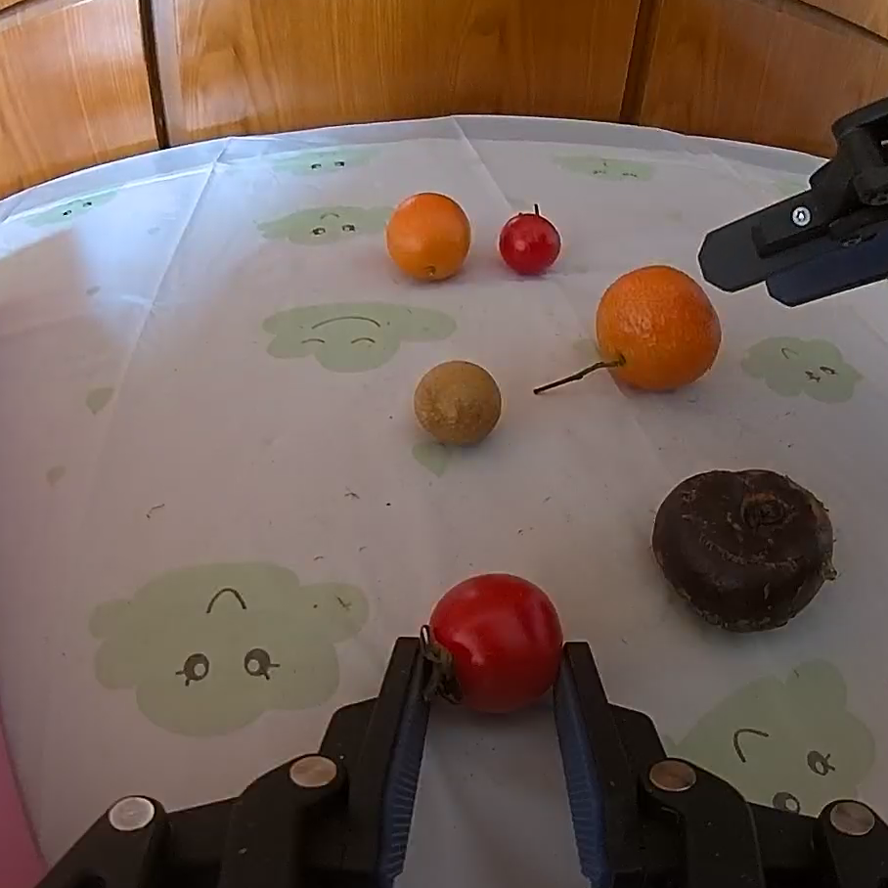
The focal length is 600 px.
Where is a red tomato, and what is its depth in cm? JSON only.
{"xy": [495, 624], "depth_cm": 11.0}
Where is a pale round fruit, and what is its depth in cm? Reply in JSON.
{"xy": [457, 404], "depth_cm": 16.0}
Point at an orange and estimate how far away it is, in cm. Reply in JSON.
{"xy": [430, 232], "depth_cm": 21.8}
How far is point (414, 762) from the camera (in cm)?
9.3
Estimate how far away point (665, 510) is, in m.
0.142
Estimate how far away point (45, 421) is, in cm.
16.4
